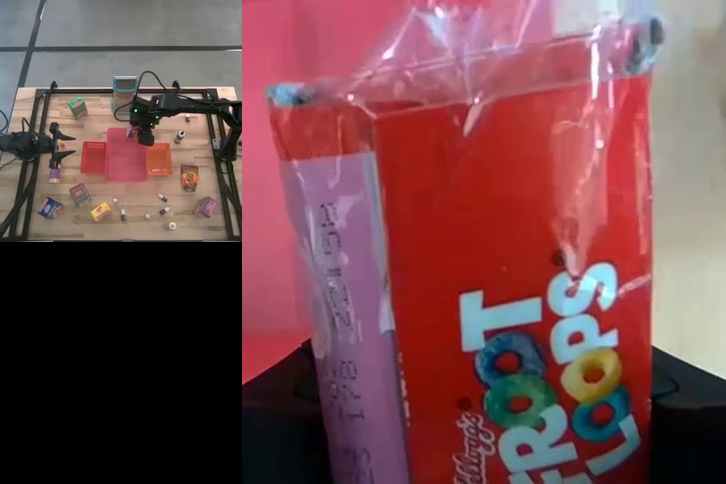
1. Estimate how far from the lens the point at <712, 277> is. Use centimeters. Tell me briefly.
Roughly 23 centimetres from the viewpoint.
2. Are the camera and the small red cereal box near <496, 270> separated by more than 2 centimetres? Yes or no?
Yes
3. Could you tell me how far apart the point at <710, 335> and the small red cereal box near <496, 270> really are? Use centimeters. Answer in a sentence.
I'd say 22 centimetres.
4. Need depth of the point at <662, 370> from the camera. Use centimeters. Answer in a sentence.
The point at <662, 370> sits about 7 centimetres away.
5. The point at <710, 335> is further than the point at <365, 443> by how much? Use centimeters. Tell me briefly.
18 centimetres.
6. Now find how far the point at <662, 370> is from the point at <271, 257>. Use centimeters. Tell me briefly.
Looks like 20 centimetres.
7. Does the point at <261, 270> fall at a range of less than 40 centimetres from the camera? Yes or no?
Yes
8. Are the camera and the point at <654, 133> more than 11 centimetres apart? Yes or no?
Yes
